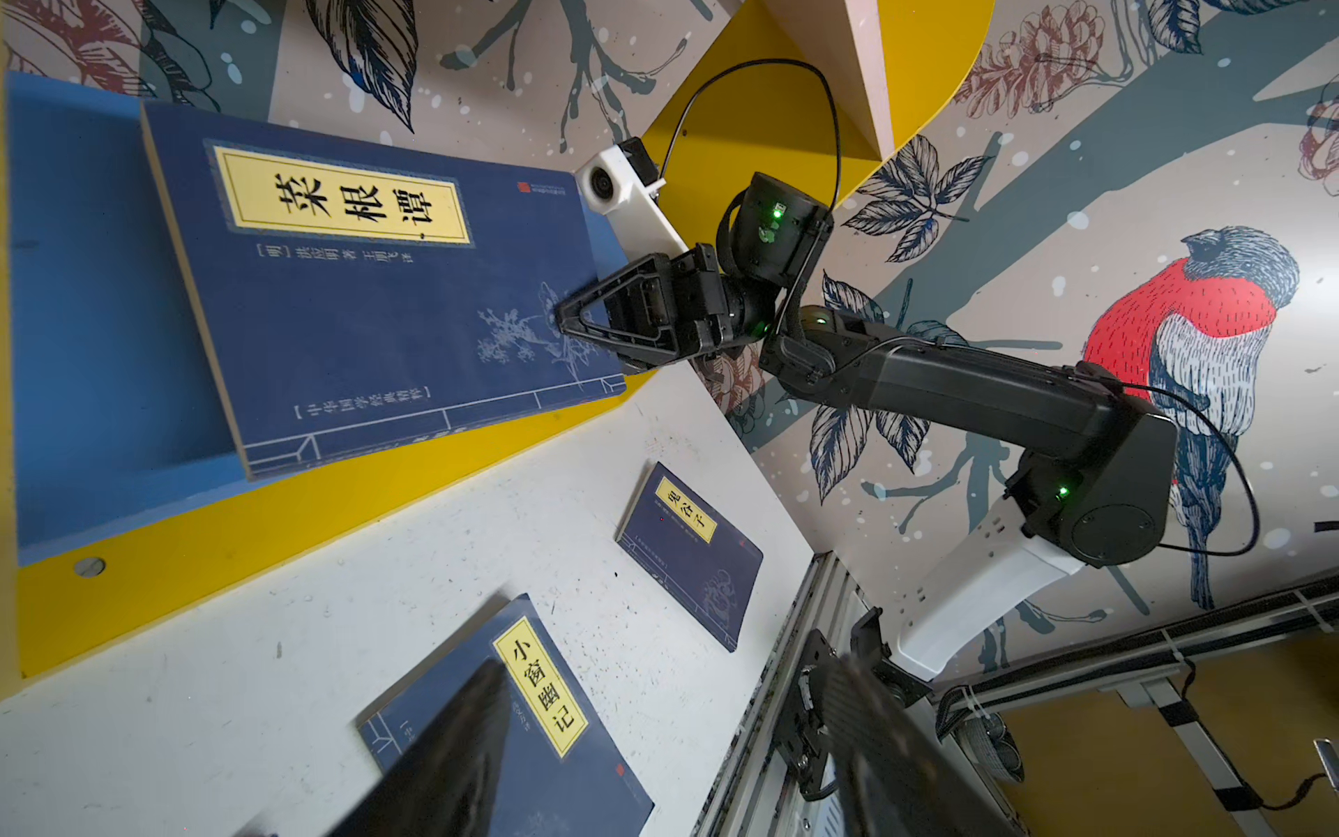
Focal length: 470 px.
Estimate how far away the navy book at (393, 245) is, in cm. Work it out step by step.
True size ≈ 19.2 cm
Edge pixels: (189, 294), (581, 201)
Size in pixels = √((581 − 189)² + (294 − 201)²) = 403 px
Depth = focal length × true size / size in pixels = 470 × 19.2 / 403 = 22.4 cm
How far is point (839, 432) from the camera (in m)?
0.812
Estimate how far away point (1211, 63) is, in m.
0.520
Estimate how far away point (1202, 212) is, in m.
0.546
